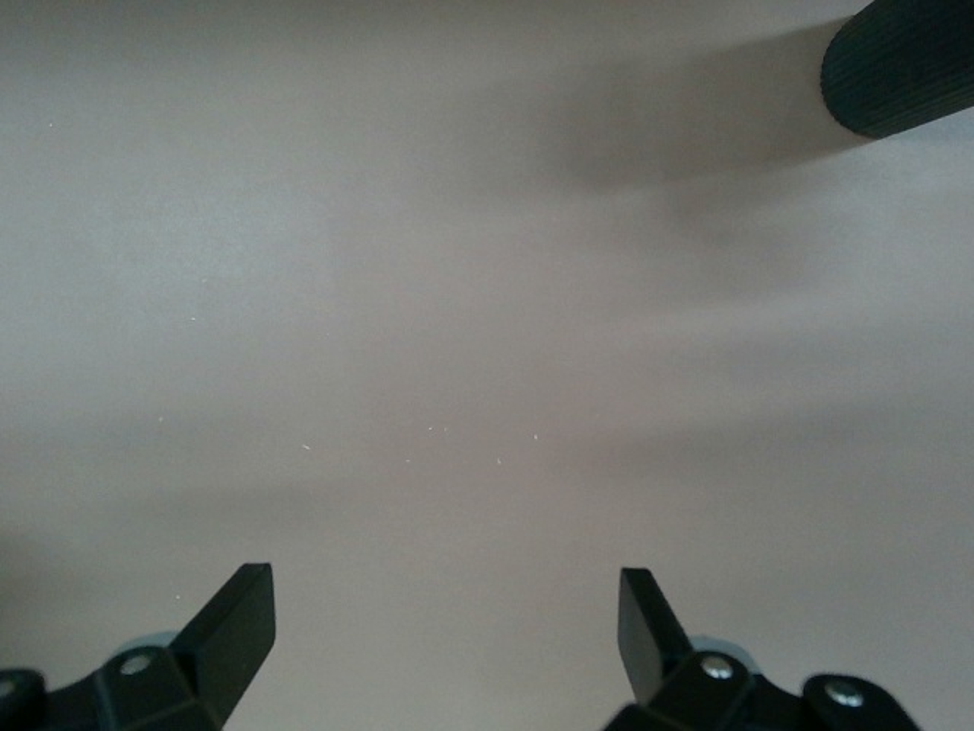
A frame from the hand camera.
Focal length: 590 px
The straight-line distance between the gripper tips and the black cylinder seen at column 898, row 67 is 41.8 cm.
